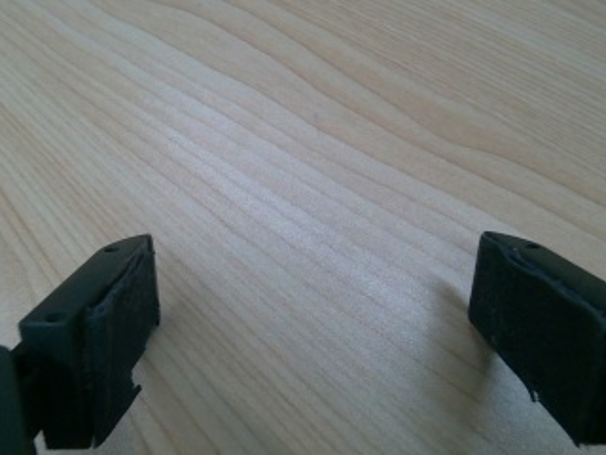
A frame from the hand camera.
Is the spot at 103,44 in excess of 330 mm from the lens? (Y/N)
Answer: N
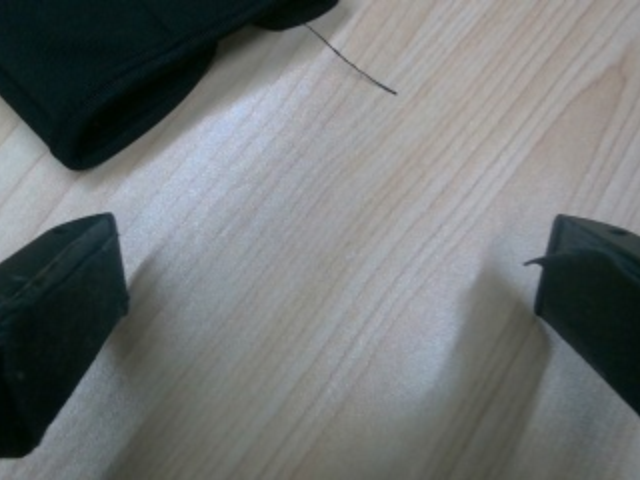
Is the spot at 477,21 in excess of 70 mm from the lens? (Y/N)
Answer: Y
